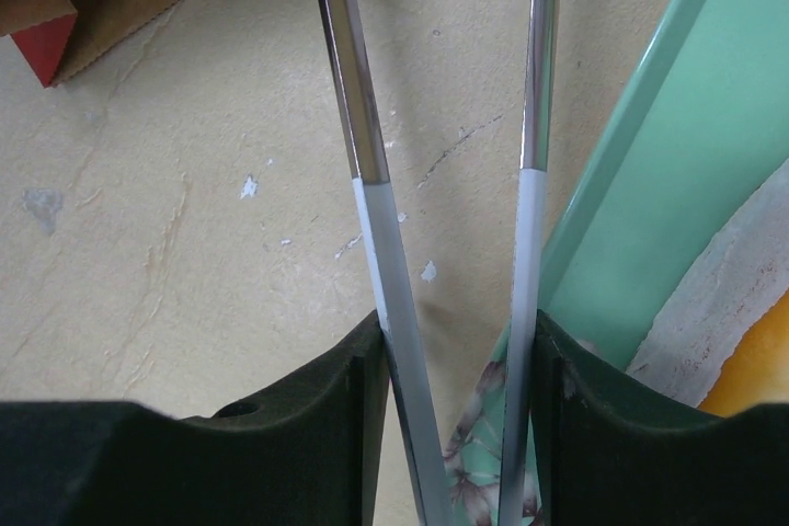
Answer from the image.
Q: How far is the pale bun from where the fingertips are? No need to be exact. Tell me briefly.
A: Close to 9 centimeters.
